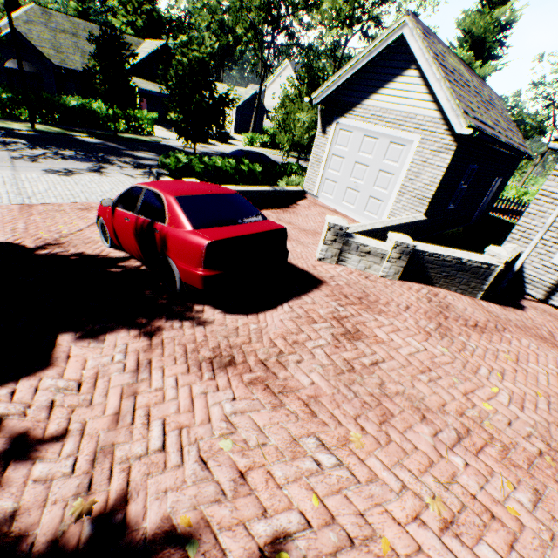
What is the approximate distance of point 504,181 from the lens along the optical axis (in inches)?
567

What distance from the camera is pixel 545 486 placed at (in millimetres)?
2738

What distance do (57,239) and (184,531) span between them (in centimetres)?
702

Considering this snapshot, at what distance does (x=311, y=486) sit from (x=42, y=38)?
3967 centimetres

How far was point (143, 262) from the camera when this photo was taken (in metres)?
5.65

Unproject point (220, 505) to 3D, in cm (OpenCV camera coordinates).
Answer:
(-44, 170, 210)

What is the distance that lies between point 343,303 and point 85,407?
376 centimetres

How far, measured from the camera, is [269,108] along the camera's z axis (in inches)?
2228

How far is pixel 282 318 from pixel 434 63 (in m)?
8.26

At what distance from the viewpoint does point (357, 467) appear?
2537 mm

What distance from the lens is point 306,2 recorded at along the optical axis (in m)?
23.6

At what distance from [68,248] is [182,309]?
12.4ft

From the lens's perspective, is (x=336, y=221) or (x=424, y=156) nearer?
(x=336, y=221)

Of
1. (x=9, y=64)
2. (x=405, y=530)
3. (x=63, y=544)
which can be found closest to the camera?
(x=63, y=544)

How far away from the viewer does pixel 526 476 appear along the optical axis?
9.13 ft

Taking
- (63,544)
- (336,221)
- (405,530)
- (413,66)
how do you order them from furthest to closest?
(413,66) > (336,221) > (405,530) > (63,544)

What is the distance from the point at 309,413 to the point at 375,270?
153 inches

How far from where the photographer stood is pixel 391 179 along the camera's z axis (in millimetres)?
9594

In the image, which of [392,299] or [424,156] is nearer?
[392,299]

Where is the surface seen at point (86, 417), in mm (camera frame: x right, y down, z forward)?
(-1791, 1288, 2600)

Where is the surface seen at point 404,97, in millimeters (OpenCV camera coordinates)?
(3906, -5676, 8711)

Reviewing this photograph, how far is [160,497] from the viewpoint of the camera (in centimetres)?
208

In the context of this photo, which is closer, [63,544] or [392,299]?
[63,544]
